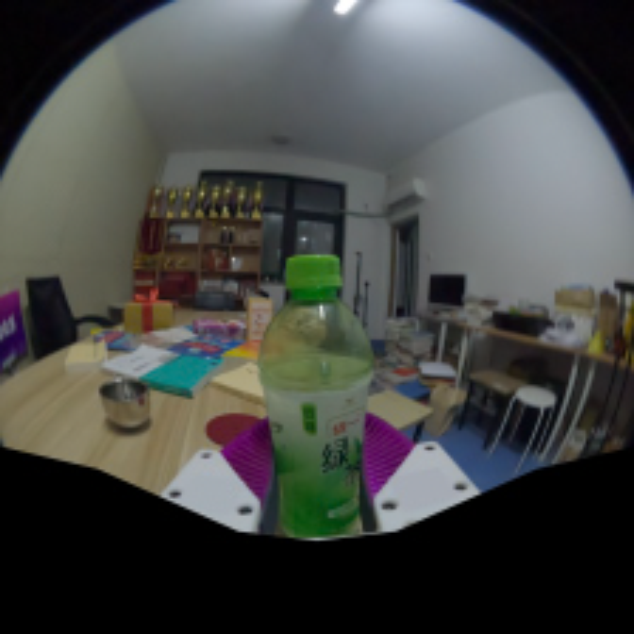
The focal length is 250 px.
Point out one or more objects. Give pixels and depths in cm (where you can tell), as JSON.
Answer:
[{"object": "table among papers", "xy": [182, 420], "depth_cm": 30.0}, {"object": "green plastic bottle", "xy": [318, 411], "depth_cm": 9.1}, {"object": "wooden table", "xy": [72, 411]}, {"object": "small metal cup", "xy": [125, 406], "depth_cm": 23.4}]

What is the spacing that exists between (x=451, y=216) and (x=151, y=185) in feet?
12.663

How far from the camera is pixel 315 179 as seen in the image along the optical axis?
3334mm

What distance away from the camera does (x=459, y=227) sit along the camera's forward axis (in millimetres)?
2228

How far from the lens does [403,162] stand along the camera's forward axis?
3.151 m

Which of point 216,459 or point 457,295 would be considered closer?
point 216,459

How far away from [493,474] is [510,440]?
0.510 metres

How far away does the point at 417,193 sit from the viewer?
9.092 feet

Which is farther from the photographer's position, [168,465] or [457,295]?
[457,295]

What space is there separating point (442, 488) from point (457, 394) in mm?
1860

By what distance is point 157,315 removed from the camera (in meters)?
0.741

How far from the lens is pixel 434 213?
262.5 cm

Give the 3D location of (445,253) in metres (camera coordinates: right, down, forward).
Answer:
(1.444, -0.708, 2.483)

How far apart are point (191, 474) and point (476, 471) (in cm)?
170.1

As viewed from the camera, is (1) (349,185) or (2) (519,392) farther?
(1) (349,185)

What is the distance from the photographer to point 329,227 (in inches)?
137.27

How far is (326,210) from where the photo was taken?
3.438 meters

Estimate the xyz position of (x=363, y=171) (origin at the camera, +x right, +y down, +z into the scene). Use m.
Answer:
(0.746, -2.387, 3.543)
